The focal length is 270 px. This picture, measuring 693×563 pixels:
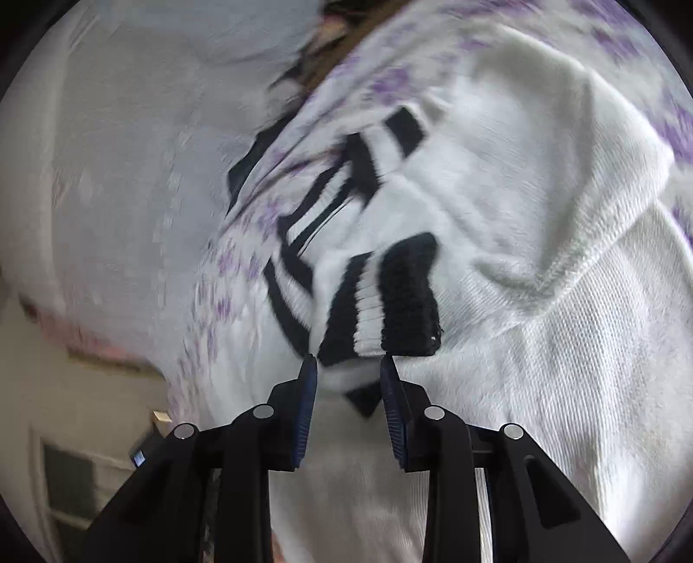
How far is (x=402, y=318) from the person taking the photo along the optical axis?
12.6 cm

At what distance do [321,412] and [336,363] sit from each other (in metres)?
0.04

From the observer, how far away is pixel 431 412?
0.08 meters

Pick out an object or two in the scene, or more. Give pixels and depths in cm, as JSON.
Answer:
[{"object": "sweater", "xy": [541, 281], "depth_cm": 8.7}]

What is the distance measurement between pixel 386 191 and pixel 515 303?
0.363ft

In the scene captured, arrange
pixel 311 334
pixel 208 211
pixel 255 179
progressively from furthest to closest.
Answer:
pixel 208 211
pixel 255 179
pixel 311 334

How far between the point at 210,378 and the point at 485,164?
1.563 ft

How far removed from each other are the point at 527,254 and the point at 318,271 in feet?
0.51

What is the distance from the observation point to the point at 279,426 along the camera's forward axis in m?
0.08

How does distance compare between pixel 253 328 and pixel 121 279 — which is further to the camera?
pixel 121 279

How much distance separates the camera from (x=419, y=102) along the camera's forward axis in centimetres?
16.5

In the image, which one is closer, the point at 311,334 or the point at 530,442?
the point at 530,442

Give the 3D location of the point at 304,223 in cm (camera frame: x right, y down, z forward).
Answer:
(-4.5, -7.2, 26.3)

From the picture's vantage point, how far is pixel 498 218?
10.7 centimetres

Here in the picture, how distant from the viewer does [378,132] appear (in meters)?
0.20

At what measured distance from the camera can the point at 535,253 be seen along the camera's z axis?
90 millimetres

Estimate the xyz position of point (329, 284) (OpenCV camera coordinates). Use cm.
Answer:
(-1.3, -0.7, 18.9)

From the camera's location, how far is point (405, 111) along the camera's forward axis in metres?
0.17
